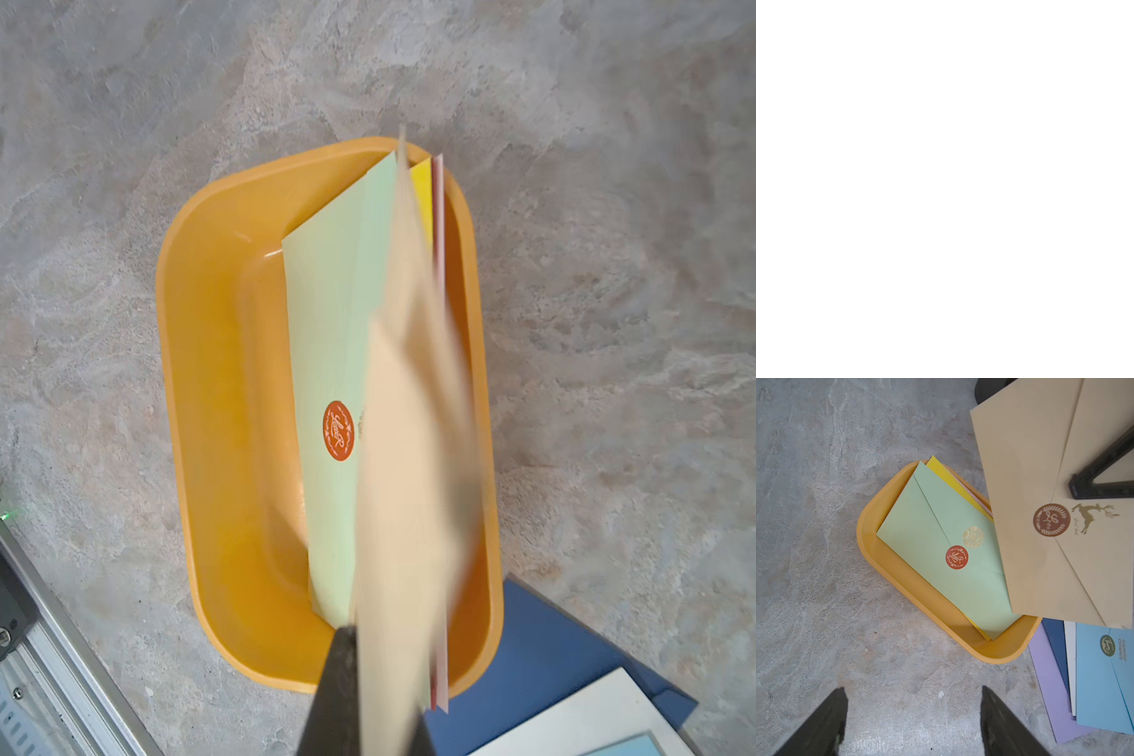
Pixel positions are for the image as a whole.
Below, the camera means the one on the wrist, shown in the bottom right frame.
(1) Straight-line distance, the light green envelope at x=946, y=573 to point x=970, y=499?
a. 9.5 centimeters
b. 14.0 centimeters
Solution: a
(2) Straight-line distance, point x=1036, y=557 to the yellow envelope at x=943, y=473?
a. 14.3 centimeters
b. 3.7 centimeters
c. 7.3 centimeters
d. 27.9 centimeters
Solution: a
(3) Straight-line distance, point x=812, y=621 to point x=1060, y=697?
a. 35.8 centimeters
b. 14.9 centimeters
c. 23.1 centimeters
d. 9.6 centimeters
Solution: a
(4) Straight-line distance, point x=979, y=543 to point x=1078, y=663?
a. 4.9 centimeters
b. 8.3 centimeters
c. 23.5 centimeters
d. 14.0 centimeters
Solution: c
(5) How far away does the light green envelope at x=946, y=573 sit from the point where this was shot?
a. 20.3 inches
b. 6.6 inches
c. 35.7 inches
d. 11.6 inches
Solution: d
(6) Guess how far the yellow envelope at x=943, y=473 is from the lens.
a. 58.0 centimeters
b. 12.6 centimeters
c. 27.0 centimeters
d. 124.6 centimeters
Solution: c
